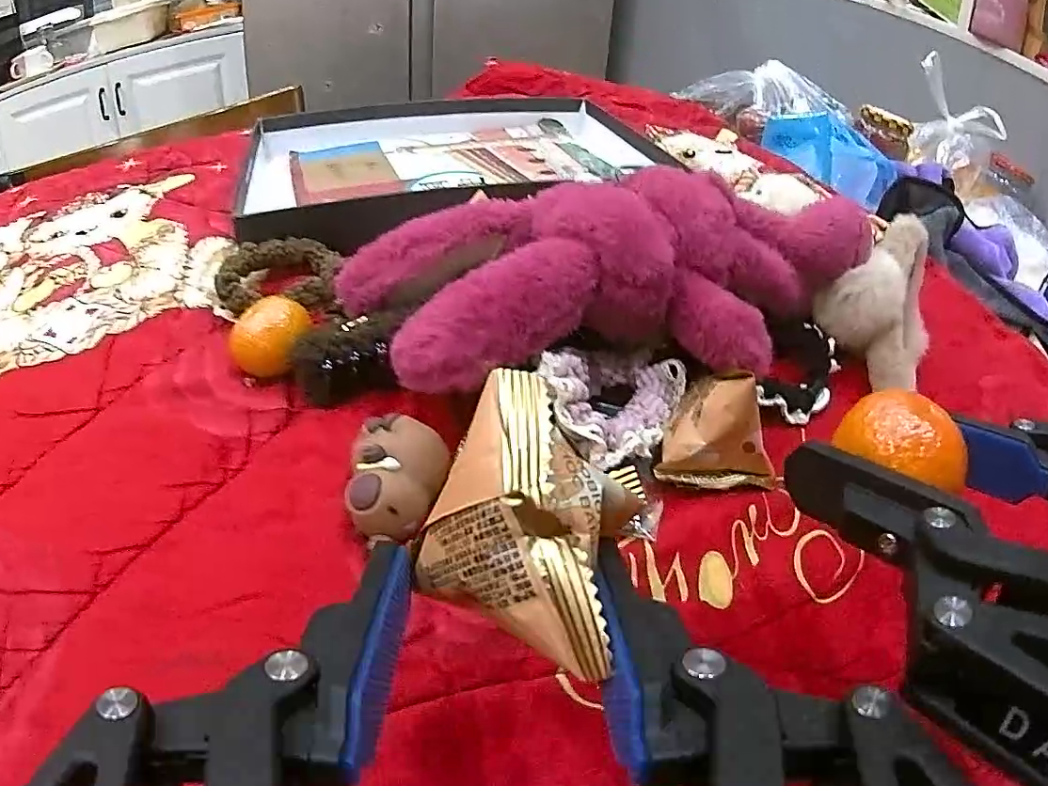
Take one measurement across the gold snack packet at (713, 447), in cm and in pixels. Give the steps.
Actual size ≈ 4.4 cm
Opposite edges: (710, 376), (715, 489)
Size in the image = √((715 − 710)² + (489 − 376)²) = 113 px
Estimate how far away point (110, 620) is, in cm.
15.8
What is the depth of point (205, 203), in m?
0.394
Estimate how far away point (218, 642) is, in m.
0.159
